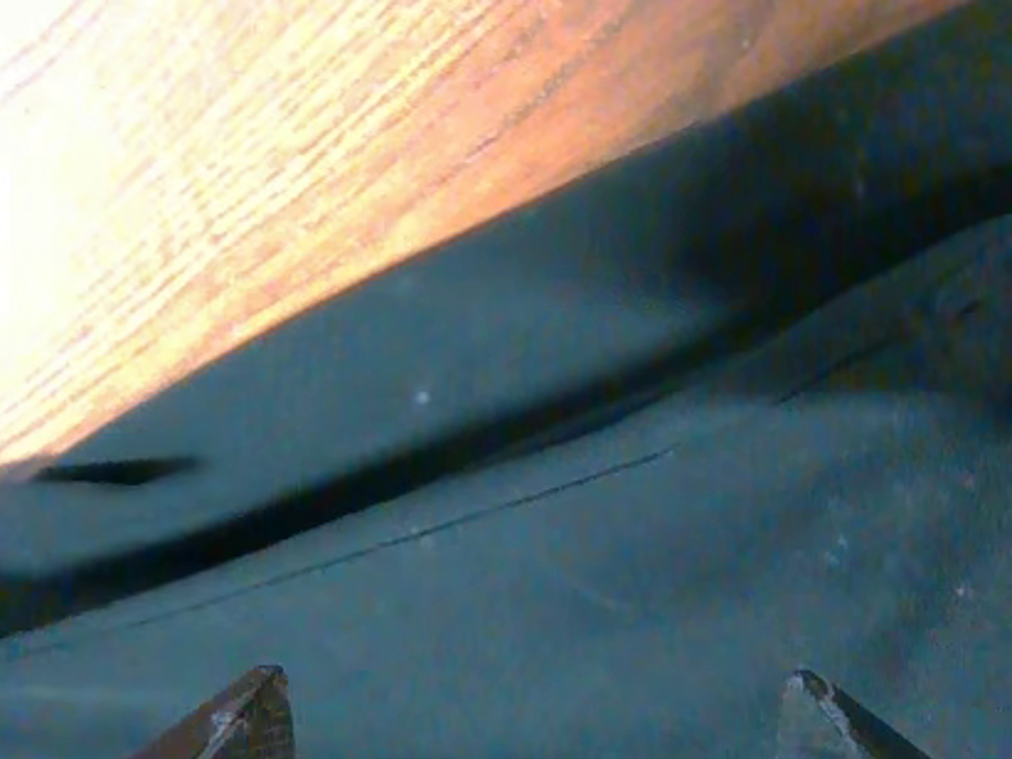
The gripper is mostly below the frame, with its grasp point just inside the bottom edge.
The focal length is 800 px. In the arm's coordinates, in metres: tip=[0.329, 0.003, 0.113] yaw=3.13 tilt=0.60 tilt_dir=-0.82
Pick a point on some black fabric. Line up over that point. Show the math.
Black fabric: at (848, 402)
Going straight down, the gripper lands at: (740, 576)
Gap right in the image ≈ 0.025 m
Gap up in the image ≈ 0.044 m
Image right, in the arm's axes = (cos(yaw), sin(yaw)) = (cos(3.13), sin(3.13)) = (-1.000, 0.012)
Image up, in the arm's axes = (-sin(yaw), cos(yaw)) = (-0.012, -1.000)
Move = gap right · image right + gap up · image up = 0.025 · (-1.000, 0.012) + 0.044 · (-0.012, -1.000) = (-0.026, -0.044) m
New position = tip + move = (0.329, 0.003) + (-0.026, -0.044) = (0.303, -0.041) m
Length of the move = √((-0.026)² + (-0.044)²) = 0.051 m
Already lined up (within 0.02 m)? 0.051 ≥ 0.02, so no
